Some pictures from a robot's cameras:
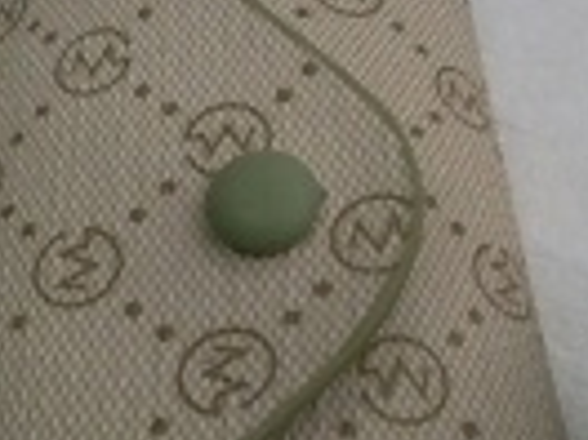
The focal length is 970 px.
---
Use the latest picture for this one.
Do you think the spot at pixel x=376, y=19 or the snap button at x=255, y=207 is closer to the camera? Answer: For the spot at pixel x=376, y=19 versus the snap button at x=255, y=207, closer to the camera is the snap button at x=255, y=207.
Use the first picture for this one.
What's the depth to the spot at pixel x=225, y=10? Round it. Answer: The scene depth at the spot at pixel x=225, y=10 is 0.10 m.
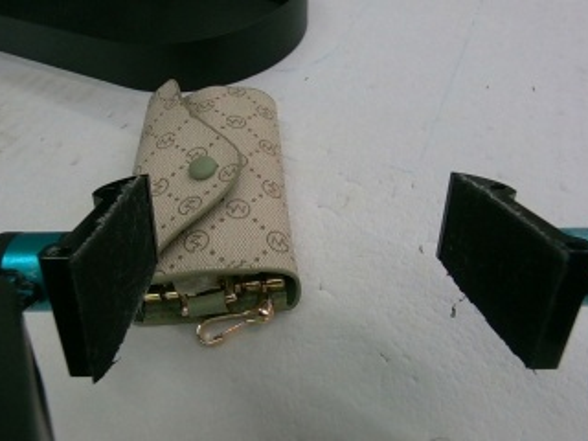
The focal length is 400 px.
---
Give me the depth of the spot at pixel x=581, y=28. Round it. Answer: From the viewpoint of this photo, the spot at pixel x=581, y=28 is 0.26 m away.
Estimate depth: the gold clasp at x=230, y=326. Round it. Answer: The gold clasp at x=230, y=326 lies at roughly 0.14 m from the camera.
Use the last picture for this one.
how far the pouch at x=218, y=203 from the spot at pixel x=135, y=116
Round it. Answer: distance from the pouch at x=218, y=203 to the spot at pixel x=135, y=116 is roughly 0.11 m
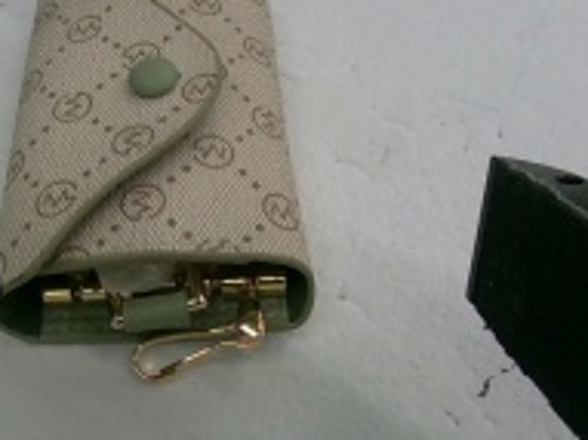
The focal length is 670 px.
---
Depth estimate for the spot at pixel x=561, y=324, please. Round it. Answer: The z-distance from the camera to the spot at pixel x=561, y=324 is 0.09 m.
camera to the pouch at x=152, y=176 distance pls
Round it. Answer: Along the camera's viewing axis, the pouch at x=152, y=176 is 0.13 m out.
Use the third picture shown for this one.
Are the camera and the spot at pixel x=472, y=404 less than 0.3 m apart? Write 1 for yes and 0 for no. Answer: 1
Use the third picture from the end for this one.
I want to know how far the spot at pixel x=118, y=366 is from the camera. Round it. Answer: The distance from the camera to the spot at pixel x=118, y=366 comes out to 0.08 m.
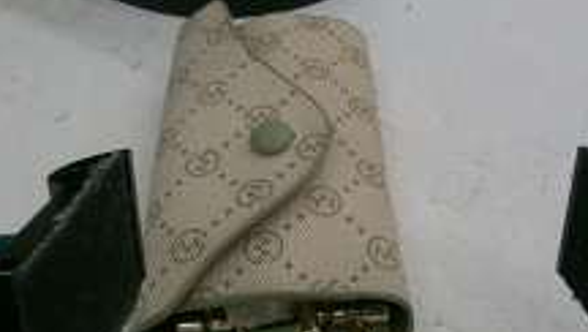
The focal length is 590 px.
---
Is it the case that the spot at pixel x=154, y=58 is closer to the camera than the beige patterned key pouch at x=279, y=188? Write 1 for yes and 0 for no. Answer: 0
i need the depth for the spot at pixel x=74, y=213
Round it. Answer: From where the picture was taken, the spot at pixel x=74, y=213 is about 0.08 m away.
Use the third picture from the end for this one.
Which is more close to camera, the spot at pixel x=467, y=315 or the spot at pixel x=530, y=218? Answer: Of the spot at pixel x=530, y=218 and the spot at pixel x=467, y=315, the one nearer the lens is the spot at pixel x=530, y=218.
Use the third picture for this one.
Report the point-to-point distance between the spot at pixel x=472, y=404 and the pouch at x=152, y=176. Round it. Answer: Measured point to point, the spot at pixel x=472, y=404 and the pouch at x=152, y=176 are 0.07 m apart.
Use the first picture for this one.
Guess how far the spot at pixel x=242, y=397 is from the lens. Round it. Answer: The spot at pixel x=242, y=397 appears at a camera distance of 0.08 m.
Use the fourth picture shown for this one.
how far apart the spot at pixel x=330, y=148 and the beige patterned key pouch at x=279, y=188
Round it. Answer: The spot at pixel x=330, y=148 and the beige patterned key pouch at x=279, y=188 sit about 0.02 m from each other.
